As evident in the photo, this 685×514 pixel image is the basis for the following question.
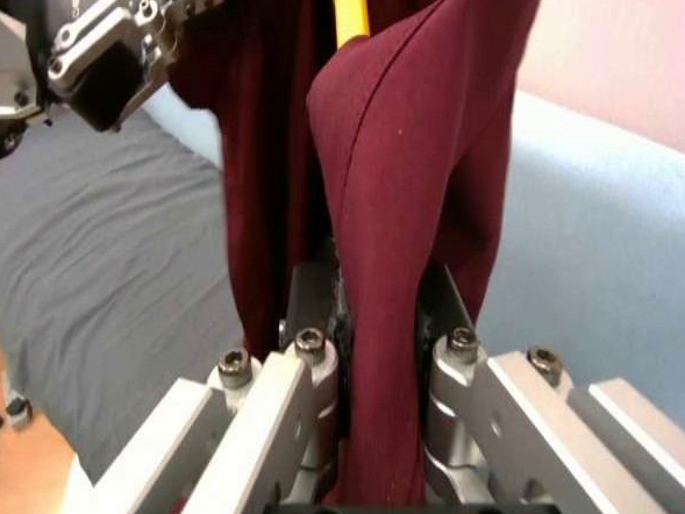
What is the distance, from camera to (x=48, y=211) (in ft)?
2.947

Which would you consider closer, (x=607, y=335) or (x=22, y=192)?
(x=607, y=335)

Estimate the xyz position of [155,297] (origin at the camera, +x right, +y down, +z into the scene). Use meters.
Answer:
(-0.391, 0.062, 0.769)

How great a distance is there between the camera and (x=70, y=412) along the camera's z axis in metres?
0.647

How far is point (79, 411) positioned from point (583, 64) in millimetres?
942

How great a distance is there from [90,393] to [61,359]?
0.316 ft

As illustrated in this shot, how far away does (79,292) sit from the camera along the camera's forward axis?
76.3cm

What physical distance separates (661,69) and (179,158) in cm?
108.0

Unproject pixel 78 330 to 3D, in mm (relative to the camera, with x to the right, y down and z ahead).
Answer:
(-520, 109, 716)

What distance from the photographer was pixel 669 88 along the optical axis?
1.811 ft

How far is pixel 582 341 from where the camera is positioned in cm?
64.1

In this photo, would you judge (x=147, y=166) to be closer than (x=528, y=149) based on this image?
No

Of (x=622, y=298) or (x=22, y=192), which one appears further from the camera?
(x=22, y=192)

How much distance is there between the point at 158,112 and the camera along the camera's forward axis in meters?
1.190

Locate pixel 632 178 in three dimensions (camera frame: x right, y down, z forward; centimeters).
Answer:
(40.0, -8.1, 53.7)

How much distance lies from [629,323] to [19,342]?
109.6cm

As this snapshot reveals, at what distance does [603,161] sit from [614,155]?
0.014m

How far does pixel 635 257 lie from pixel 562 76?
239mm

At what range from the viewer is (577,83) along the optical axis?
613 mm

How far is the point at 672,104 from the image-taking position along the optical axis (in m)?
0.555

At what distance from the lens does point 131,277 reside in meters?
0.793
